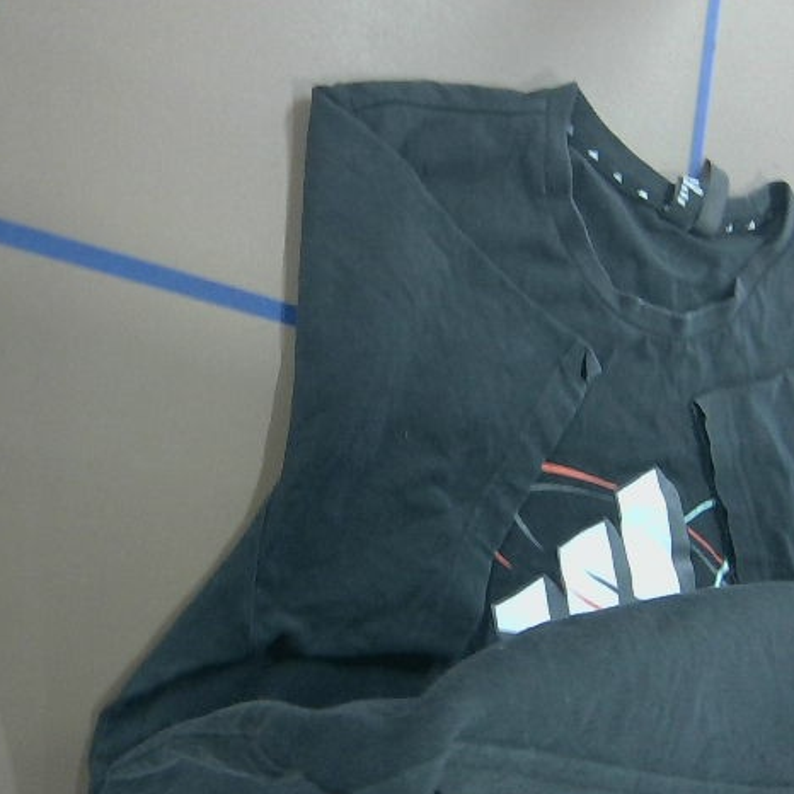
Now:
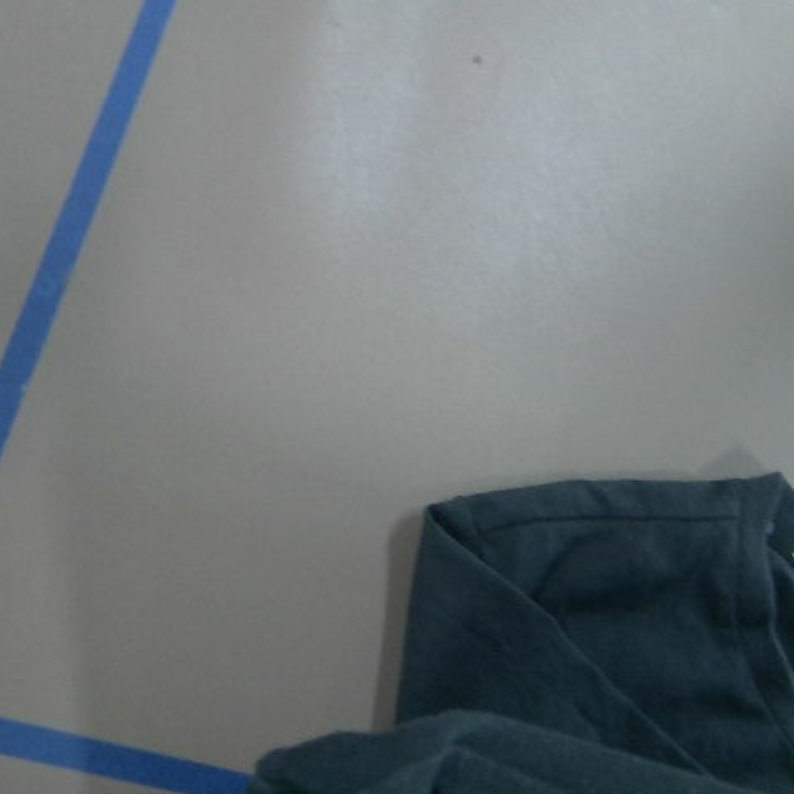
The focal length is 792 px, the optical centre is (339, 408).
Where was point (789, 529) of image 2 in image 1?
[585, 131]
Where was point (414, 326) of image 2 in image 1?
out of view
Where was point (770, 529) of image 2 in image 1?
[571, 130]
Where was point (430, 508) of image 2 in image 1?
[317, 88]
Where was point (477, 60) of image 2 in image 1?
out of view
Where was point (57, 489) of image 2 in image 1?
[26, 52]
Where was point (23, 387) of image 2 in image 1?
out of view
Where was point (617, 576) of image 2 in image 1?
[458, 151]
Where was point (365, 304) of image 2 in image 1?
out of view
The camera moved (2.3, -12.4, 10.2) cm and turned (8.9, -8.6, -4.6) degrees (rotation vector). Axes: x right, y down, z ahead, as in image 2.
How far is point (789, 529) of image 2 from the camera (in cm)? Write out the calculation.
Match in image 1: (585, 131)
Lens distortion: small
Corrected for the turn = (585, 131) rotated by (-8.9, 8.6, 4.6) degrees = (727, 276)
Disparity in y = 276 - 529 = -253 px
Pixels from centre = 276 - 408 = -132 px
Depth = (focal length * move down - pixels from centre * move ahead) / disparity = (792 * (-12.4) - (-132) * 10.2) / (-253) = (-9820.8 - (-1346.4)) / (-253) = -8474.4 / (-253) = 33.5 cm
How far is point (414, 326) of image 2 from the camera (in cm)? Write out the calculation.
Match in image 1: out of view, so can't triangulate
Estimated depth ≈ 29.5 cm
